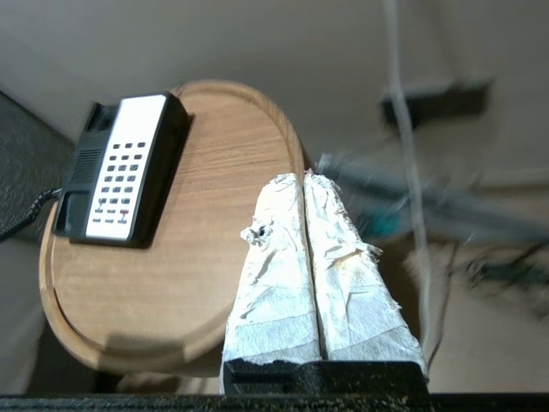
Q: the depth at the spot at pixel [106, 24]? Round it. Tell me briefly.
A: Close to 22 inches.
Q: Please report the distance between the lens and the spot at pixel [409, 145]. Round it. Tell me briefly.
A: About 26 inches.
Q: Please compute the straight-line distance between the spot at pixel [156, 79] and the spot at pixel [409, 145]. Round it. Tell me briefly.
A: About 18 inches, straight-line.
